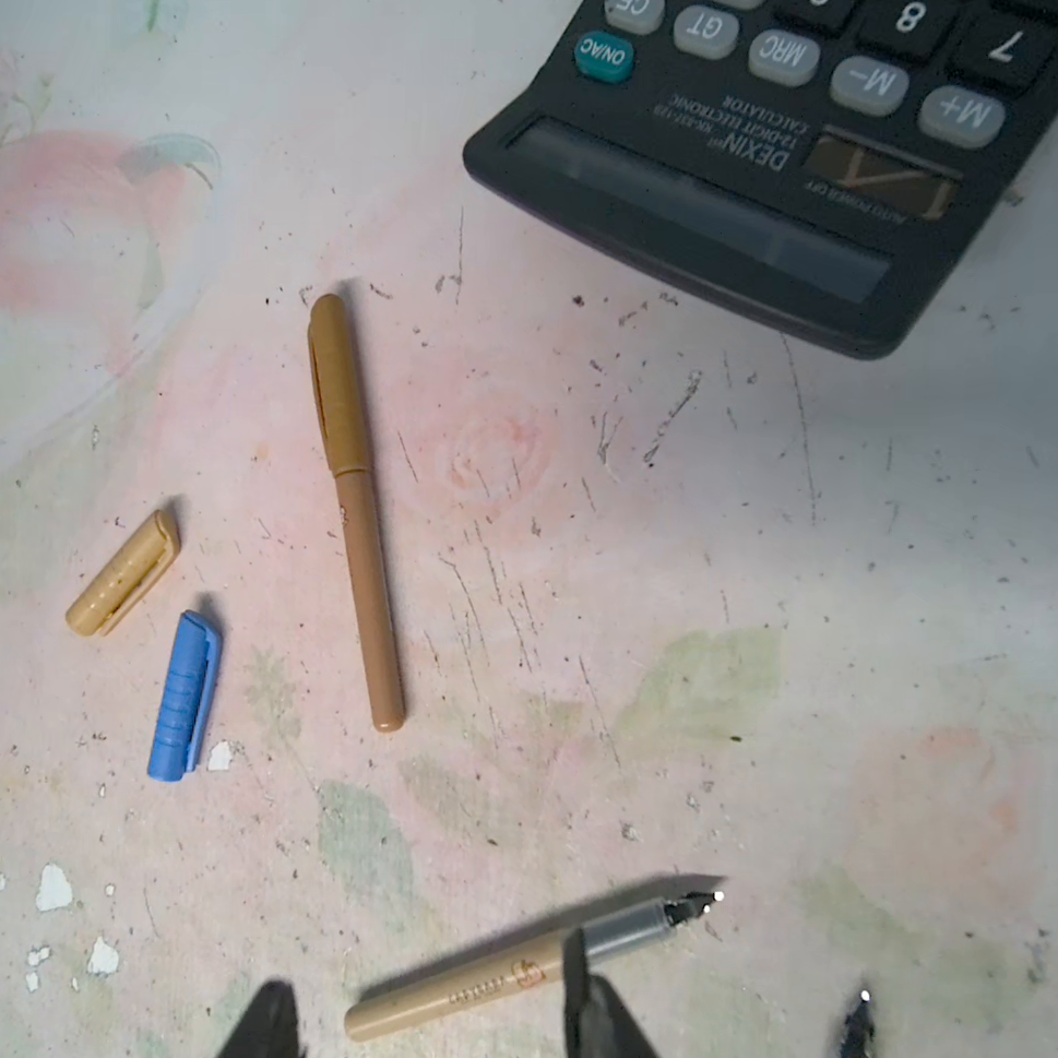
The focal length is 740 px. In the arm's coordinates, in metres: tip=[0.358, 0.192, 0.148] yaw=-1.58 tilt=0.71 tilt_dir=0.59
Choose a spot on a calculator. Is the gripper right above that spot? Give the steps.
Calculator: pixel (833, 82)
Going straight down, the gripper lands at: (617, 823)
Gap right in the image ≈ 0.062 m
Gap up in the image ≈ 0.174 m
Image right, in the arm's axes = (cos(yaw), sin(yaw)) = (cos(-1.58), sin(-1.58)) = (-0.009, -1.000)
Image up, in the arm's axes = (-sin(yaw), cos(yaw)) = (1.000, -0.009)
Move = gap right * image right + gap up * image up = 0.062 * (-0.009, -1.000) + 0.174 * (1.000, -0.009) = (0.173, -0.064) m
New position = tip + move = (0.358, 0.192) + (0.173, -0.064) = (0.531, 0.128) m
Distance to move = sqrt(0.173^2 + (-0.064)^2) = 0.184 m
Lined up (within 0.02 m)? 0.184 >= 0.02, so no
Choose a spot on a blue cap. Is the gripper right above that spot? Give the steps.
Blue cap: pixel (183, 693)
Going straight down, the gripper lands at: (617, 823)
Gap right in the image ≈ -0.151 m
Gap up in the image ≈ 0.035 m
Image right, in the arm's axes = (cos(yaw), sin(yaw)) = (cos(-1.58), sin(-1.58)) = (-0.009, -1.000)
Image up, in the arm's axes = (-sin(yaw), cos(yaw)) = (1.000, -0.009)
Move = gap right * image right + gap up * image up = -0.151 * (-0.009, -1.000) + 0.035 * (1.000, -0.009) = (0.036, 0.151) m
New position = tip + move = (0.358, 0.192) + (0.036, 0.151) = (0.394, 0.343) m
Distance to move = sqrt(0.036^2 + 0.151^2) = 0.155 m
Lined up (within 0.02 m)? 0.155 >= 0.02, so no
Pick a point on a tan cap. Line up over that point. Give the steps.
Tan cap: pixel (123, 573)
Going straight down, the gripper lands at: (617, 823)
Gap right in the image ≈ -0.182 m
Gap up in the image ≈ 0.077 m
Image right, in the arm's axes = (cos(yaw), sin(yaw)) = (cos(-1.58), sin(-1.58)) = (-0.009, -1.000)
Image up, in the arm's axes = (-sin(yaw), cos(yaw)) = (1.000, -0.009)
Move = gap right * image right + gap up * image up = -0.182 * (-0.009, -1.000) + 0.077 * (1.000, -0.009) = (0.079, 0.181) m
New position = tip + move = (0.358, 0.192) + (0.079, 0.181) = (0.437, 0.373) m
Distance to move = sqrt(0.079^2 + 0.181^2) = 0.197 m
Lined up before moving (within 0.02 m)? 0.197 >= 0.02, so no
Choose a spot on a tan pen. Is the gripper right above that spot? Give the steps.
Tan pen: pixel (446, 999)
Going straight down, the gripper lands at: (617, 823)
Gap right in the image ≈ -0.053 m
Gap up in the image ≈ -0.052 m
Image right, in the arm's axes = (cos(yaw), sin(yaw)) = (cos(-1.58), sin(-1.58)) = (-0.009, -1.000)
Image up, in the arm's axes = (-sin(yaw), cos(yaw)) = (1.000, -0.009)
Move = gap right * image right + gap up * image up = -0.053 * (-0.009, -1.000) + (-0.052) * (1.000, -0.009) = (-0.052, 0.053) m
New position = tip + move = (0.358, 0.192) + (-0.052, 0.053) = (0.306, 0.245) m
Distance to move = sqrt((-0.052)^2 + 0.053^2) = 0.074 m
Lined up (within 0.02 m)? 0.074 >= 0.02, so no
